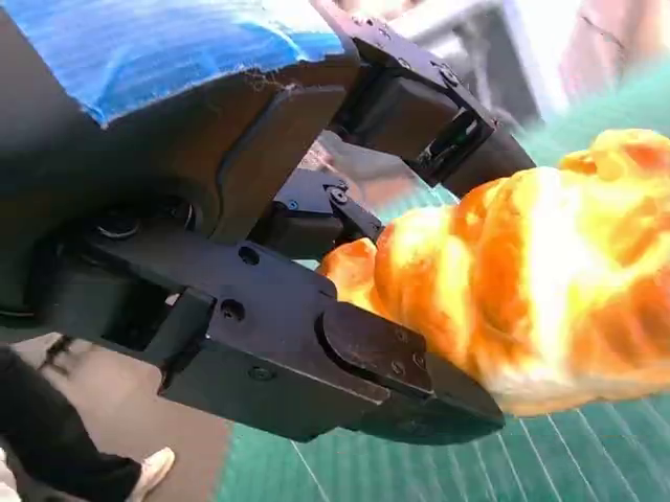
viewer distance to the spot at (503, 459):
14.7 cm
camera range to the spot at (138, 217):
6.1 cm
distance from camera to the spot at (548, 322):
7.5 cm
camera-nearest of the spot at (351, 484) and the spot at (162, 84):
the spot at (162, 84)
proximity winner the spot at (568, 135) vs the spot at (409, 471):
the spot at (409, 471)
the spot at (503, 459) / the spot at (162, 84) distance:
15.9 cm
real distance the spot at (548, 322) to the spot at (568, 135):
28.4 cm
